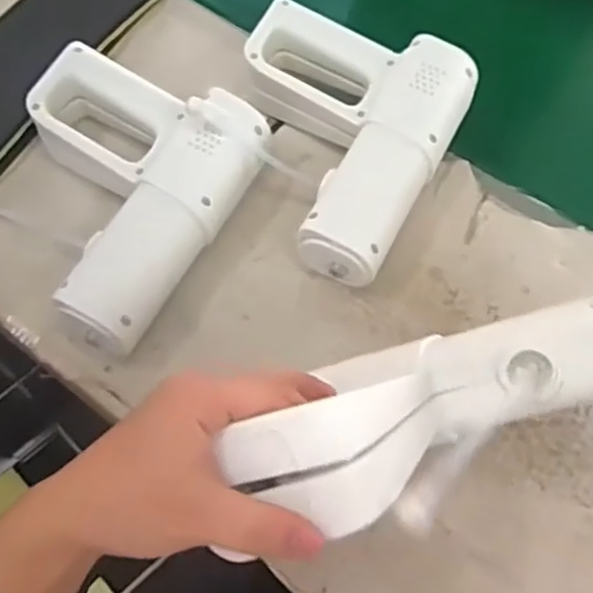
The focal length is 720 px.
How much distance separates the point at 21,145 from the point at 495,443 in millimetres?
447

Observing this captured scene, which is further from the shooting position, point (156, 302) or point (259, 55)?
point (259, 55)

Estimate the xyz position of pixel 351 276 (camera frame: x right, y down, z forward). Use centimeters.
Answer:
(4.0, -1.5, 52.3)

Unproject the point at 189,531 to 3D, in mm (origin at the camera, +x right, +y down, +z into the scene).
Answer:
(-47, 104, 318)

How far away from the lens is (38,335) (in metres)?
0.53

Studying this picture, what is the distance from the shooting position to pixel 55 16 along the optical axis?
2.256ft

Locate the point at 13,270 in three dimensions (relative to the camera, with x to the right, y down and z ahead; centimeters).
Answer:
(-22.3, -2.1, 56.3)

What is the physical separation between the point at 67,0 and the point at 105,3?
0.04 metres

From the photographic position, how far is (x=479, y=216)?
1.896 feet

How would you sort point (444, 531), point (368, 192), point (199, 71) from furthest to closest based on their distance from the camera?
1. point (199, 71)
2. point (368, 192)
3. point (444, 531)

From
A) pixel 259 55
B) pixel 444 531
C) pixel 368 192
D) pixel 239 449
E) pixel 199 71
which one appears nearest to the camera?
pixel 239 449

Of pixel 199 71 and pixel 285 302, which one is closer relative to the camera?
pixel 285 302

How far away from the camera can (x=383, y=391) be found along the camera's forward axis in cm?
35.7

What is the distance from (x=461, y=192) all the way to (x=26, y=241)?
35.5 cm

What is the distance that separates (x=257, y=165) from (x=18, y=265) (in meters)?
0.20

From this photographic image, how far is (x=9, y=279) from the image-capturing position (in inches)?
21.93

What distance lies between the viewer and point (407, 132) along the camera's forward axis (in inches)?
21.46

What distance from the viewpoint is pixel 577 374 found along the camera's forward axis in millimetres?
384

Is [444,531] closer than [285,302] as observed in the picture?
Yes

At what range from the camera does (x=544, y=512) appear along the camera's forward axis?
484 millimetres

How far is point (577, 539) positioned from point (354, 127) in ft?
1.10

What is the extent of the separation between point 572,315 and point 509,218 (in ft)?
0.67

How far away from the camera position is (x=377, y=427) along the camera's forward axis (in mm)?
340
